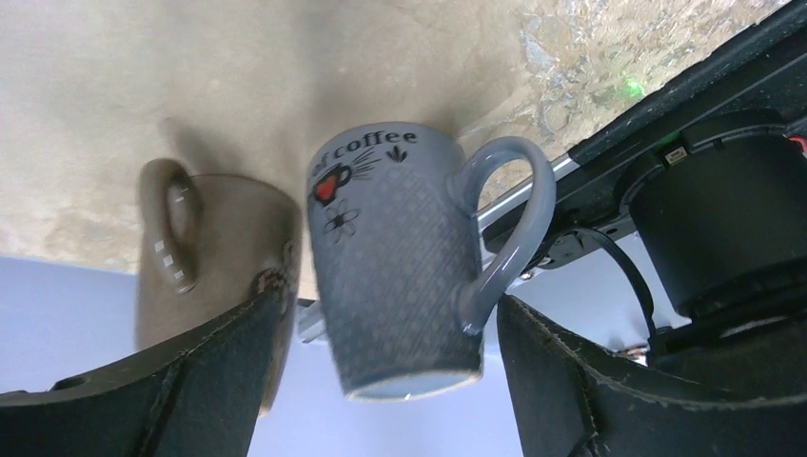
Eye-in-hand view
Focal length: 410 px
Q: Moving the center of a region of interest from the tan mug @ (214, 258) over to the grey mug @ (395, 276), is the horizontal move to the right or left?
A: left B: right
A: B
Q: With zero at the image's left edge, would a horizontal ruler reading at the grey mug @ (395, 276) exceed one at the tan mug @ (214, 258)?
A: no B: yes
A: B
